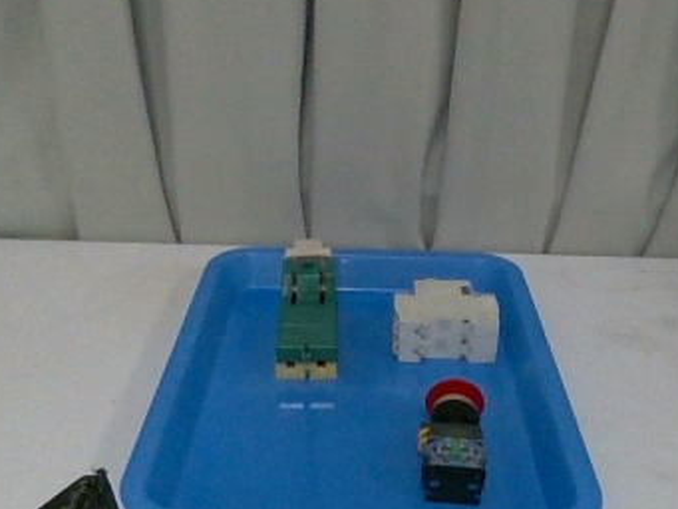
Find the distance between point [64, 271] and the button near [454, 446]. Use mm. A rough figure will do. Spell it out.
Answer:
four hundred thirty-two millimetres
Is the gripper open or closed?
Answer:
Can't tell; too little of it is visible
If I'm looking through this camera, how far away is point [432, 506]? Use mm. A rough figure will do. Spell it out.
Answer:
four hundred fifty-seven millimetres
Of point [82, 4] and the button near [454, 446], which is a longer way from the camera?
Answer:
point [82, 4]
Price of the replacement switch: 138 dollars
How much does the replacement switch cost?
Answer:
The replacement switch costs 138 dollars.
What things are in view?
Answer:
Blue tray, green and cream device, white module, red push button, curtain, white table
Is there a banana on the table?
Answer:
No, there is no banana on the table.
